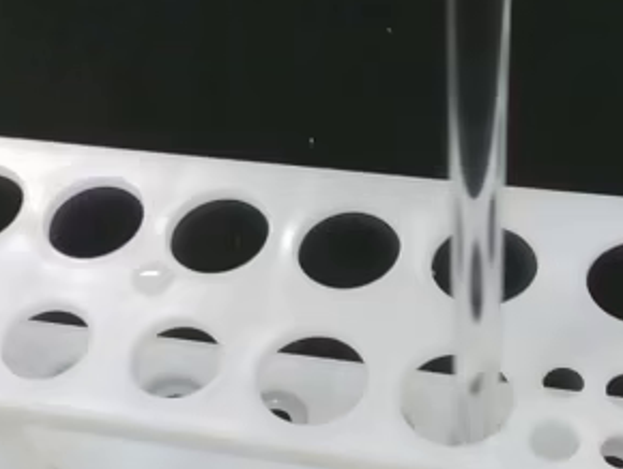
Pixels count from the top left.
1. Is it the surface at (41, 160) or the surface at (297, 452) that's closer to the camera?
surface at (297, 452)
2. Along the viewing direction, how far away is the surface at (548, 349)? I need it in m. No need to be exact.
0.26
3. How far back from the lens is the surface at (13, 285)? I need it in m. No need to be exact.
0.28
